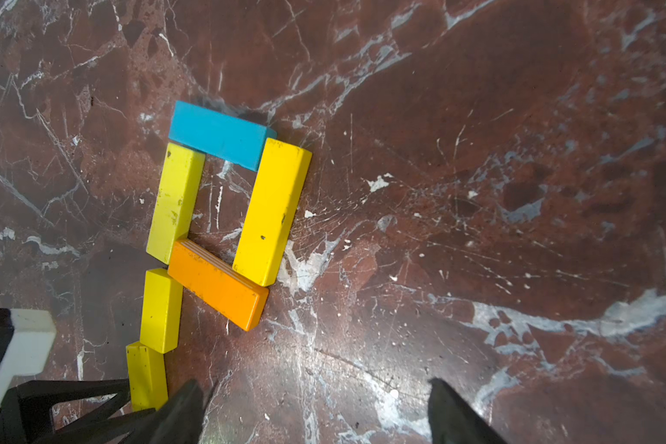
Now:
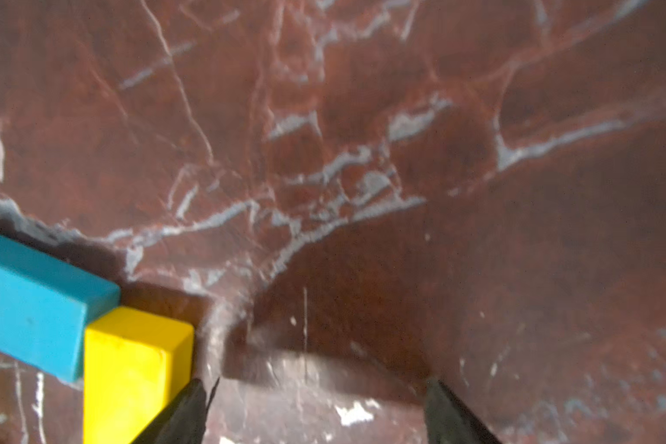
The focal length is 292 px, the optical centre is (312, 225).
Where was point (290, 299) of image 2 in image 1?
[344, 121]
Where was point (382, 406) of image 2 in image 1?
[393, 175]
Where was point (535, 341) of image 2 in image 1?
[480, 119]
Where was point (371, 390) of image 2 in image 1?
[386, 167]
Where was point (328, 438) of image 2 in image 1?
[363, 201]
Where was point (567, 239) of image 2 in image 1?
[490, 56]
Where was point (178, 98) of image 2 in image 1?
[296, 34]
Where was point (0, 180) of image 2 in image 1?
[218, 90]
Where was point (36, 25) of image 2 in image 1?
[242, 20]
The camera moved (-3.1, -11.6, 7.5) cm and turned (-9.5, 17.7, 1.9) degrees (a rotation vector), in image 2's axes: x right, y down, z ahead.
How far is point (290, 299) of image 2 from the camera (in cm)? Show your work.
Same point in image 1: (344, 121)
Lens distortion: small, but non-square pixels can throw off triangulation
Estimated depth ≈ 9.8 cm
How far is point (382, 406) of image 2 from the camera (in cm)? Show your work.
Same point in image 1: (393, 175)
Lens distortion: small, but non-square pixels can throw off triangulation
Estimated depth ≈ 10.0 cm
